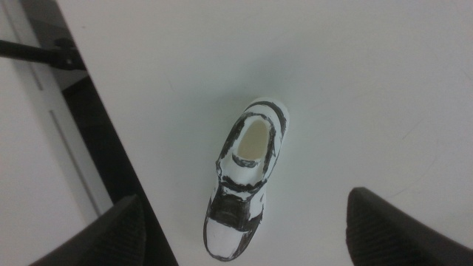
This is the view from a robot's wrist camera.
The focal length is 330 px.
Prompt: How big is the gap between the gripper tips and the shoe @ (244, 177)? Report lengths in meters. Round it.
Response: 0.15

